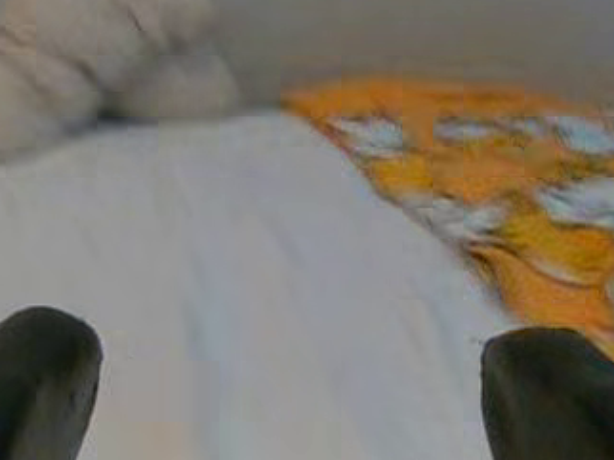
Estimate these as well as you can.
The distance from the camera to pixel [534, 172] is 38.2 inches.
The 3D distance between pixel [90, 363] and pixel [578, 176] comes to 36.8 inches.
The picture puts pixel [578, 176] at a depth of 38.1 inches.
From the lens, pixel [344, 230] is about 31.1 inches away.
Looking through the camera, pixel [21, 56] is about 37.1 inches away.
From pixel [86, 27] to pixel [294, 237] it is 16.5 inches.
